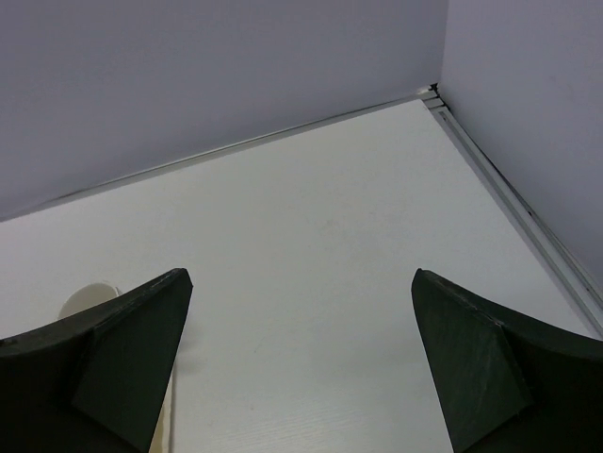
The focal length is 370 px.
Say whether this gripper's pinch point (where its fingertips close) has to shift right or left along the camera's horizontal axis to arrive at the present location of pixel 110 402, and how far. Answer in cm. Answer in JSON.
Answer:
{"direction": "left", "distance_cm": 4.6}

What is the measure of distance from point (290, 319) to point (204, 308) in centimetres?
12.9

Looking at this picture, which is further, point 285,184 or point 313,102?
point 313,102

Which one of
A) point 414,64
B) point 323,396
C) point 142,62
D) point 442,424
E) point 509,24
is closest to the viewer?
point 442,424

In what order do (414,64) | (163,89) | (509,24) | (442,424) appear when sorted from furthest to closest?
(414,64) > (163,89) > (509,24) > (442,424)

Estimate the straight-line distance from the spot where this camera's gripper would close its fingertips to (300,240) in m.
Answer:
0.422

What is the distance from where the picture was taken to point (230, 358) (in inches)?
18.91

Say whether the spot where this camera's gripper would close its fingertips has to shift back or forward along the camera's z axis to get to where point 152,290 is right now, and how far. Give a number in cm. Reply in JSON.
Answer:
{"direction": "back", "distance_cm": 3.3}

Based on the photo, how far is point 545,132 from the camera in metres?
0.491

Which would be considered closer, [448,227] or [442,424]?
[442,424]

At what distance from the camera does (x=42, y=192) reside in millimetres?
775

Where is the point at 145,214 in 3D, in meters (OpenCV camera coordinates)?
(-0.278, -0.019, 0.675)

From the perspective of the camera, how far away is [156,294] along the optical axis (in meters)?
0.118

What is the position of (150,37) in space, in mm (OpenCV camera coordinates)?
(-233, -296, 580)

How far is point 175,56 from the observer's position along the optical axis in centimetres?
61.2

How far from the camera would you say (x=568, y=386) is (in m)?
0.060

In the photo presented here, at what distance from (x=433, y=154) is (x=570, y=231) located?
227 mm

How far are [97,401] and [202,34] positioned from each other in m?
0.626

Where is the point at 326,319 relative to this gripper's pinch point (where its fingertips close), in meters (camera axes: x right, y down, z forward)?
(0.037, 0.103, 0.338)

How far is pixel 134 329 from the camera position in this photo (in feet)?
0.336

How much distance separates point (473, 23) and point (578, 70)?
0.728ft

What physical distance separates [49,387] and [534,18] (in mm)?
583

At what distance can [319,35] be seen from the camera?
0.634 meters

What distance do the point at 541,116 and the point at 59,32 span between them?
69.8cm

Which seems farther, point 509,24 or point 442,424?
point 509,24

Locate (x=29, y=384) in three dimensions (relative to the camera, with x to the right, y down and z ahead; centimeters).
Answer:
(-4.7, 2.8, 6.4)

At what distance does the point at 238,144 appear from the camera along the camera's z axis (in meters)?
0.761
